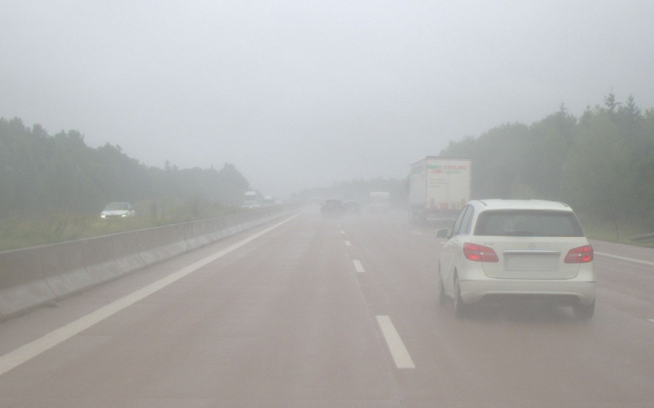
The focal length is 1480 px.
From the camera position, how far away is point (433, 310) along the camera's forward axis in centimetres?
1705

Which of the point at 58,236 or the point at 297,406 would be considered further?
the point at 58,236

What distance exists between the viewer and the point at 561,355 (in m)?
17.0

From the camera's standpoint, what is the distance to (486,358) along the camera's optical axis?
17.0m

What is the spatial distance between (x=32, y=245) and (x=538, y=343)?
7.66 meters

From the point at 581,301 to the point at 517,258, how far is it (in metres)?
0.89

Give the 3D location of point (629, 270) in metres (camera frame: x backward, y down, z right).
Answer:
(-17.05, 0.77, 3.49)

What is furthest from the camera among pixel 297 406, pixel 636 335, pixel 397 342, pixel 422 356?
pixel 636 335

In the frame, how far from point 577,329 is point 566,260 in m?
0.79

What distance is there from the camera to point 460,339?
1664 centimetres

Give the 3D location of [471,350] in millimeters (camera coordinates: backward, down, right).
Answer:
(-16887, 1658, 1644)

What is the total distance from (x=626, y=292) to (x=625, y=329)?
443mm

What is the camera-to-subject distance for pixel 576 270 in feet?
55.7

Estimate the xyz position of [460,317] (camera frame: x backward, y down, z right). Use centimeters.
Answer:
(-1692, 129, 152)

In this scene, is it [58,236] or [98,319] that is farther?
[58,236]

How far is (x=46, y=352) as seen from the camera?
1446 centimetres

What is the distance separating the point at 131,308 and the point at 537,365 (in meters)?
6.07

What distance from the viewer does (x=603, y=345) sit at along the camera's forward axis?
55.6ft

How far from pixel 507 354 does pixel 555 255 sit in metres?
1.25

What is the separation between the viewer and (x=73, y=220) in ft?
79.2

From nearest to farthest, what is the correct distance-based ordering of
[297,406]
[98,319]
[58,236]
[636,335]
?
[297,406] < [636,335] < [98,319] < [58,236]

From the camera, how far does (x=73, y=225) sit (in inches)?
950

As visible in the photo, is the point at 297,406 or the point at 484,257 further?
the point at 484,257
